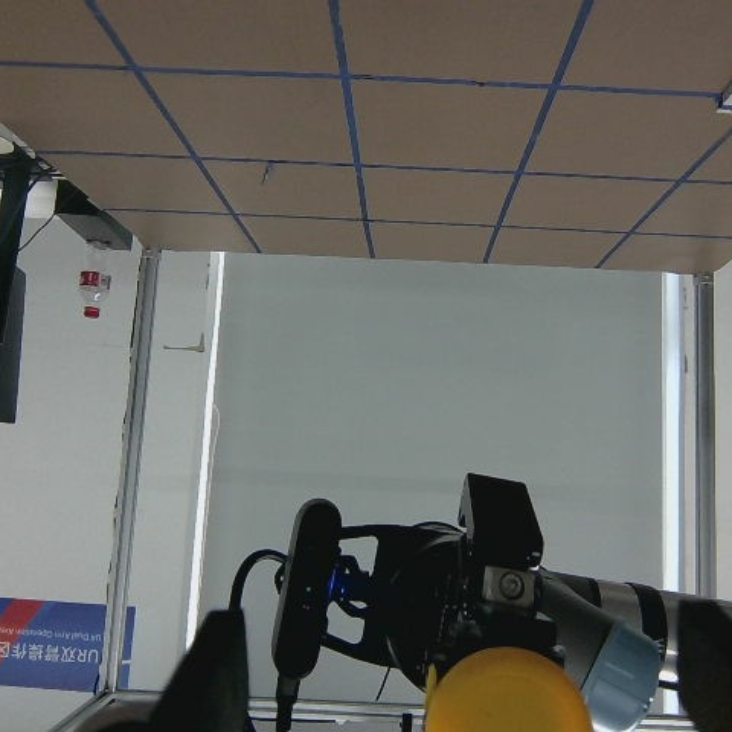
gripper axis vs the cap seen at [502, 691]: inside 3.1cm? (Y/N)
N
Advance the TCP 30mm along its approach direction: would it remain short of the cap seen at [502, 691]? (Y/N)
Y
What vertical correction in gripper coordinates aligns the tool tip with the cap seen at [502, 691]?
down: 5.6cm
